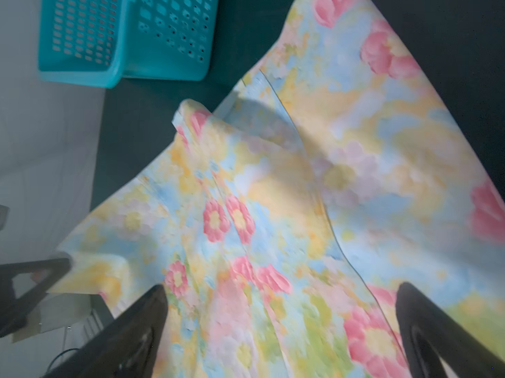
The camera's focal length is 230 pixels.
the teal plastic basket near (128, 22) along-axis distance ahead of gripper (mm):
156
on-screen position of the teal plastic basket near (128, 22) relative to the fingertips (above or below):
above
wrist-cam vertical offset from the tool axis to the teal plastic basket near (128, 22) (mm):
102 up
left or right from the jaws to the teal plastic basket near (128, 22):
left
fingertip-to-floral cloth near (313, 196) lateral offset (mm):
27 to the right
